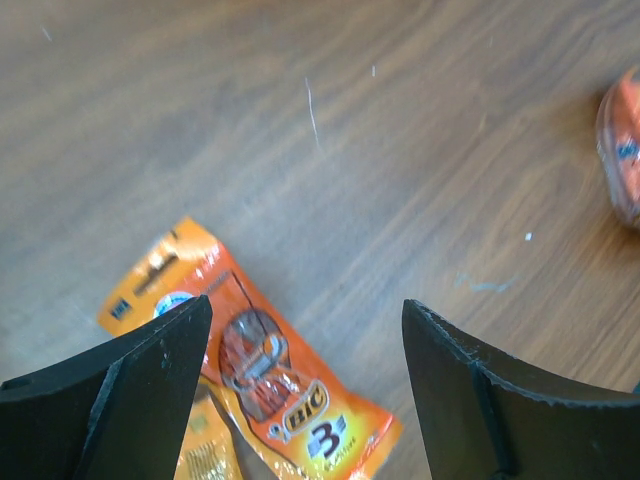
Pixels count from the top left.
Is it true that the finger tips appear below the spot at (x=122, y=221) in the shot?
Yes.
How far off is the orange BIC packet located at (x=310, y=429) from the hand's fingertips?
Close to 10.5 cm.
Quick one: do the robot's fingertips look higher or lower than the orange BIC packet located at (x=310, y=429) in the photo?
The robot's fingertips are higher in the photo.
